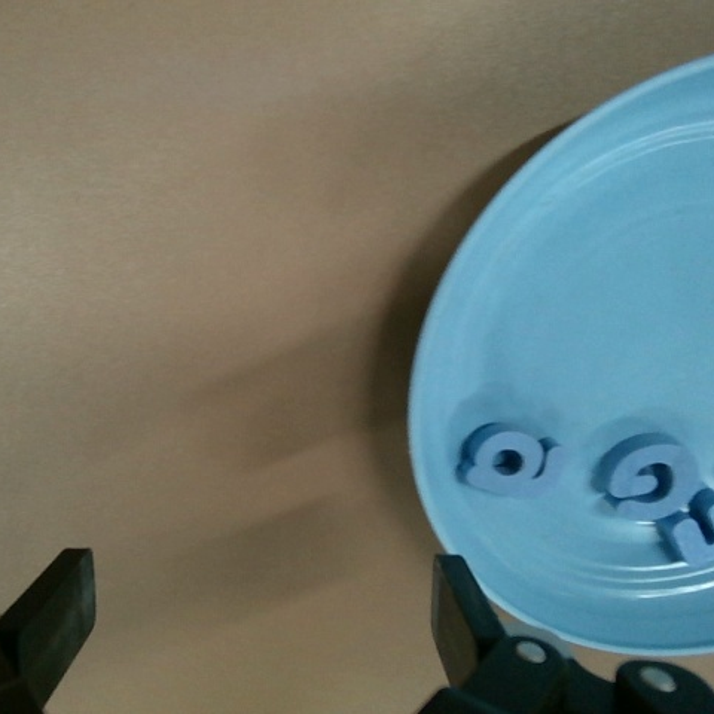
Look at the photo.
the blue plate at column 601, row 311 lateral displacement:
11.0 cm right
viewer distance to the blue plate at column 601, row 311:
19.1 cm
